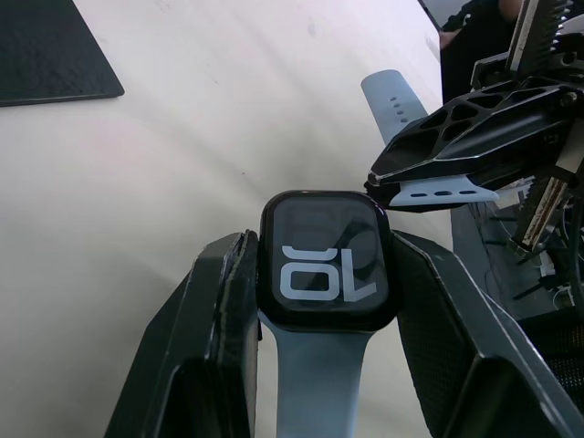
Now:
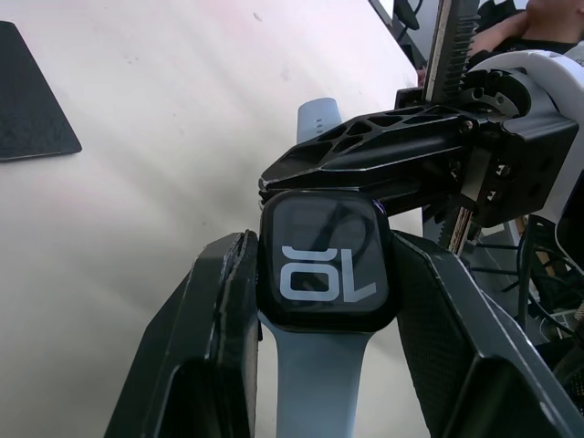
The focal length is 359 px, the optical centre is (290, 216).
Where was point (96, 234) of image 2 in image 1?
[200, 218]
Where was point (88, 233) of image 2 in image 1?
[194, 217]
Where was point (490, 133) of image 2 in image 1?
out of view
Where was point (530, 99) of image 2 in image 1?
out of view
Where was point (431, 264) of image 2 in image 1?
on the gripper
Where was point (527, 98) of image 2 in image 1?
out of view
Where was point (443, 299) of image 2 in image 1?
on the gripper
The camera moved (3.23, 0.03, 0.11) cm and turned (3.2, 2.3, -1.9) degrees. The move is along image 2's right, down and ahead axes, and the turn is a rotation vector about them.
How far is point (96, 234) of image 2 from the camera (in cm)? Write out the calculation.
Same point in image 1: (200, 218)
Lens distortion: small
With the camera's turn undone = (200, 218) rotated by (-3.2, -2.3, 1.9) degrees = (184, 235)
Shift in x = 184 − 96 = 88 px
Pixels from centre = 184 − 290 = -106 px
Depth = (focal length × move right − pixels from centre × move ahead) / shift = (359 × 3.23 − (-106) × 0.11) / 88 = (1159.57 − (-11.66)) / 88 = 1171.23 / 88 = 13.3 cm
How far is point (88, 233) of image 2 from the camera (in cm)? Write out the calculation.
Same point in image 1: (194, 217)
Lens distortion: small
With the camera's turn undone = (194, 217) rotated by (-3.2, -2.3, 1.9) degrees = (178, 234)
Shift in x = 178 − 88 = 90 px
Pixels from centre = 178 − 290 = -112 px
Depth = (focal length × move right − pixels from centre × move ahead) / shift = (359 × 3.23 − (-112) × 0.11) / 90 = (1159.57 − (-12.32)) / 90 = 1171.89 / 90 = 13.0 cm
